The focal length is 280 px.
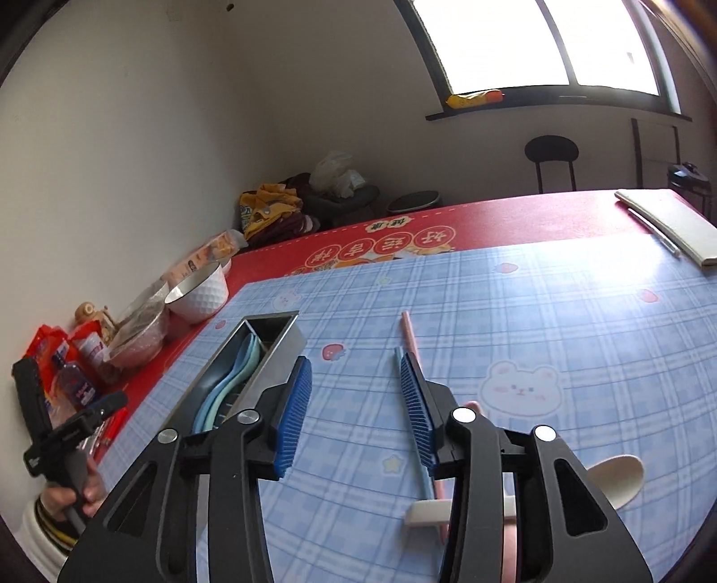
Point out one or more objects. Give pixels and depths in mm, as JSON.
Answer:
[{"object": "metal box", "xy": [275, 364], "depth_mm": 261}]

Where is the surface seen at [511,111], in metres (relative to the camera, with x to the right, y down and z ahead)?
(0.653, -0.775, 0.816)

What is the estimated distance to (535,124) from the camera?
0.800 meters

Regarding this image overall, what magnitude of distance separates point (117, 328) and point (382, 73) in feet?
4.436

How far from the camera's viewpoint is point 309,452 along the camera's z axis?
0.195 metres

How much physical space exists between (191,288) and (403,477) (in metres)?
0.589

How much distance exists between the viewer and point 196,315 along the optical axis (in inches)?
18.79

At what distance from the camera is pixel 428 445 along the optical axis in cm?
6.9

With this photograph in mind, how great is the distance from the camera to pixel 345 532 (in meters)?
0.130

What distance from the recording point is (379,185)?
48.71 inches

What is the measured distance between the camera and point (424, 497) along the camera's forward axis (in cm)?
13.7

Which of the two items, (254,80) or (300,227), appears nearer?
(300,227)

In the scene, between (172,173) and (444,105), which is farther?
(444,105)

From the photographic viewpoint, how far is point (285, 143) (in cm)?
125.7

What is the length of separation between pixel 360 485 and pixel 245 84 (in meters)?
1.624

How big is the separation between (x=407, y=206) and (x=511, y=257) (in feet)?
2.703

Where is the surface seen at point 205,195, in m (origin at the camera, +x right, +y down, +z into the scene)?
(-0.573, -0.399, 0.912)

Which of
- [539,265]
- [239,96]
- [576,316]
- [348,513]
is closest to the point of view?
[348,513]
